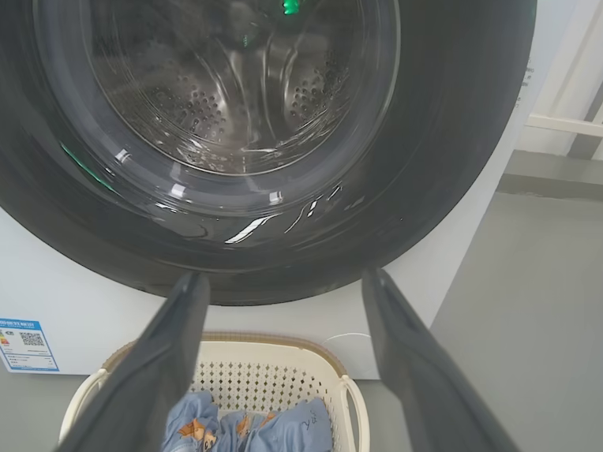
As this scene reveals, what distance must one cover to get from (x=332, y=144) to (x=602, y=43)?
3.750 ft

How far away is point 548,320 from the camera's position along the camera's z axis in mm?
780

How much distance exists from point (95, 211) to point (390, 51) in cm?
30.2

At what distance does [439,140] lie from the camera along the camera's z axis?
1.088 ft

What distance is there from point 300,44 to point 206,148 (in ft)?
0.461

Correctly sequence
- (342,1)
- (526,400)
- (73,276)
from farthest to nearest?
(526,400)
(73,276)
(342,1)

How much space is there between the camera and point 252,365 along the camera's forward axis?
51.1cm

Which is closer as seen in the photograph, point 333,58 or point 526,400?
point 333,58

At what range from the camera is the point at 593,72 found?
111.0 centimetres

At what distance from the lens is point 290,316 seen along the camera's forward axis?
0.500 m

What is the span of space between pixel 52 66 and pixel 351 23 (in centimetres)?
25.3

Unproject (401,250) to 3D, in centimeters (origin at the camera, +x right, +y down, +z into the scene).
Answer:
(9.8, 2.4, 38.6)

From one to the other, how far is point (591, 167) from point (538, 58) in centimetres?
122.1

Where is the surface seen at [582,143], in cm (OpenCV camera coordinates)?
(96.5, -28.1, 131.5)

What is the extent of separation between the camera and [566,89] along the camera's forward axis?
3.774 feet

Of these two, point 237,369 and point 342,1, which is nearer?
point 342,1

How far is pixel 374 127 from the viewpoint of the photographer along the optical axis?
35.7 centimetres

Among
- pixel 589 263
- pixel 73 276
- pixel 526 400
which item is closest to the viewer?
pixel 73 276

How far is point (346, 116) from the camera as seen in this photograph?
371 millimetres

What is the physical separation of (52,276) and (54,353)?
13.9 centimetres

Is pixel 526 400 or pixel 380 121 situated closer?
pixel 380 121

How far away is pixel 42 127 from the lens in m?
0.325

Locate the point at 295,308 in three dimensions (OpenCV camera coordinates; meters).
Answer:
(-0.007, 0.104, 0.492)
